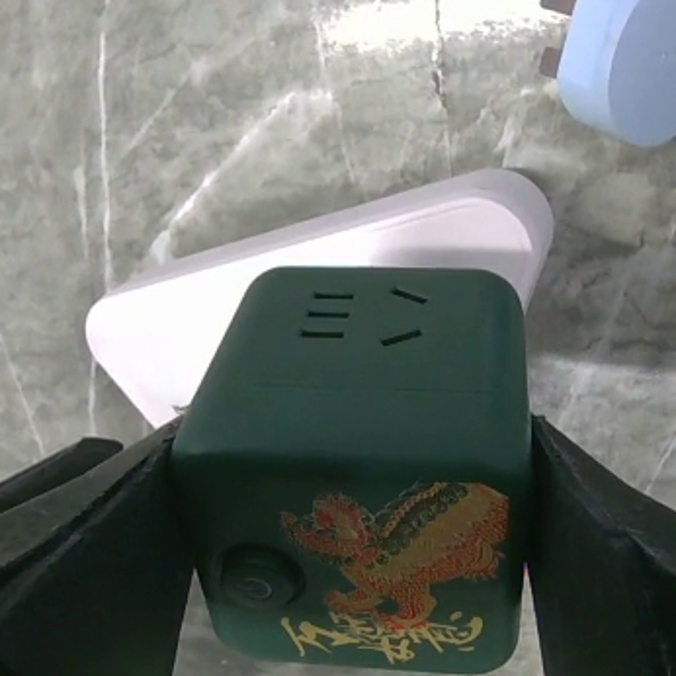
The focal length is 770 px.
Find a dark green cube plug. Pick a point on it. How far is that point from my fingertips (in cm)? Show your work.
Where the fingertips would meet: pixel (360, 437), depth ≈ 14.9 cm
Dark green cube plug: pixel (354, 481), depth ≈ 11.3 cm
Forward = object depth - fingertip depth = 11.3 - 14.9 = -3.6 cm
Right of the fingertips ≈ 0.0 cm
Down from the fingertips ≈ 0.2 cm
Total distance = √(forward² + right² + down²) = √((-3.6)² + 0.0² + 0.2²) = 3.6 cm
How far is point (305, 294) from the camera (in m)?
0.15
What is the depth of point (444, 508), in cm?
11.4
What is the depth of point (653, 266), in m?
0.19
